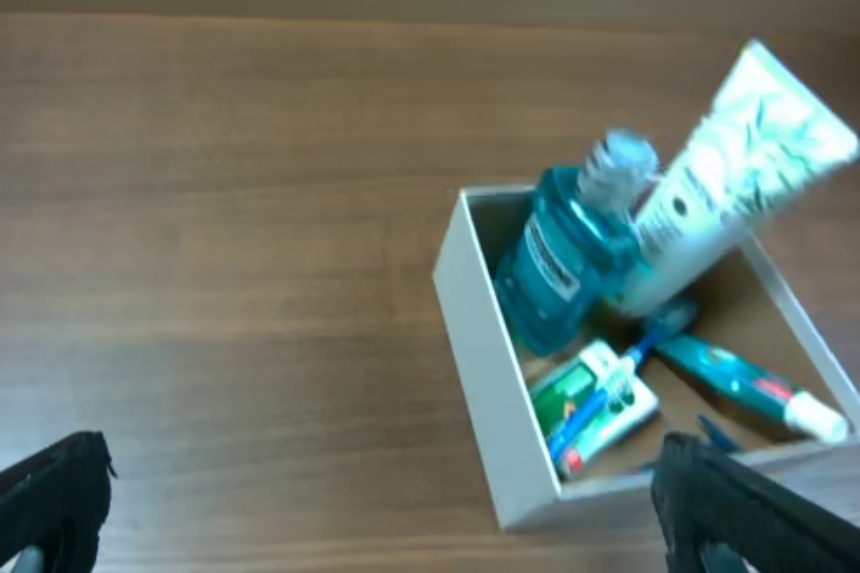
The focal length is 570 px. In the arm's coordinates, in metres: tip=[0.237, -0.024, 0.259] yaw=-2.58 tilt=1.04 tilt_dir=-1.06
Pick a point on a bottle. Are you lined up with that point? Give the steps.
Bottle: at (572, 257)
Spot straight below the gripper: below the image
Error right in the image ≈ 0.122 m
Error up in the image ≈ 0.156 m
Image right, in the arm's axes = (cos(yaw), sin(yaw)) = (cos(-2.58), sin(-2.58)) = (-0.846, -0.533)
Image up, in the arm's axes = (-sin(yaw), cos(yaw)) = (0.533, -0.846)
Move = error right × image right + error up × image up = 0.122 × (-0.846, -0.533) + 0.156 × (0.533, -0.846) = (-0.020, -0.197) m
Target = tip + move = (0.237, -0.024) + (-0.020, -0.197) = (0.217, -0.221) m
Distance to move = √((-0.020)² + (-0.197)²) = 0.198 m
Lined up (within 0.02 m)? 0.198 ≥ 0.02, so no
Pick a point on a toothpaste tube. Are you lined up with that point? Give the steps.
Toothpaste tube: at (771, 142)
Spot straight below the gripper: below the image
Error right in the image ≈ 0.200 m
Error up in the image ≈ 0.180 m
Image right, in the arm's axes = (cos(yaw), sin(yaw)) = (cos(-2.58), sin(-2.58)) = (-0.846, -0.533)
Image up, in the arm's axes = (-sin(yaw), cos(yaw)) = (0.533, -0.846)
Move = error right × image right + error up × image up = 0.200 × (-0.846, -0.533) + 0.180 × (0.533, -0.846) = (-0.073, -0.259) m
Target = tip + move = (0.237, -0.024) + (-0.073, -0.259) = (0.164, -0.283) m
Distance to move = √((-0.073)² + (-0.259)²) = 0.269 m
Lined up (within 0.02 m)? 0.269 ≥ 0.02, so no
